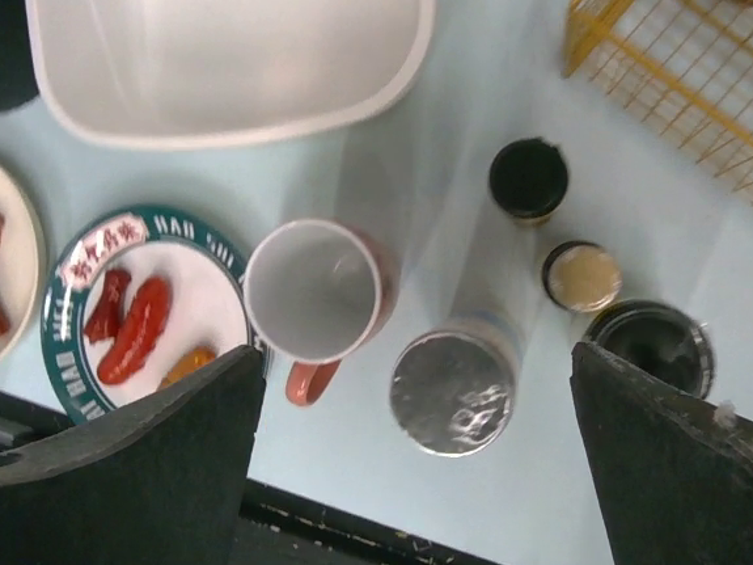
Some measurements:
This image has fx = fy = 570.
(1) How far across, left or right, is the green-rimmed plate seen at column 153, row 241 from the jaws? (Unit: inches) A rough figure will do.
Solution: Estimate: 8 inches to the left.
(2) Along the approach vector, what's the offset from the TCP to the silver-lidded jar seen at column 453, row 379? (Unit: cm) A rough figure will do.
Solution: That'd be 5 centimeters.
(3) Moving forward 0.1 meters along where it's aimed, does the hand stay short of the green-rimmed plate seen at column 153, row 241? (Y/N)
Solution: Y
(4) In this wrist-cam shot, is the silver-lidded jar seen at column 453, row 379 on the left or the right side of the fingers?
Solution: Right, that's it.
